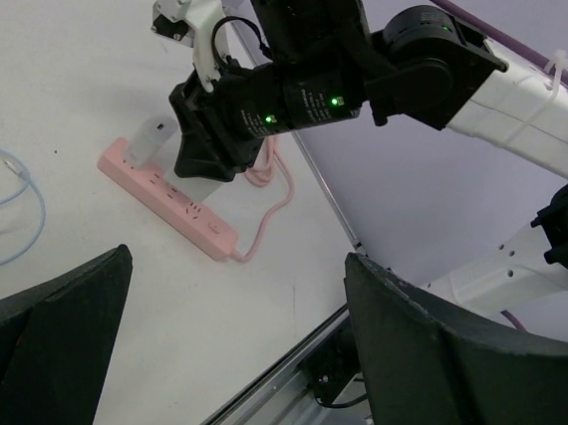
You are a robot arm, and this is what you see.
To sit at the horizontal centre of the frame, the white charger should move right.
Given the location of the white charger seen at x=149, y=138, the move that brings the strip seen at x=173, y=201 there in camera terms is 16 millimetres left, 69 millimetres up and 53 millimetres back.
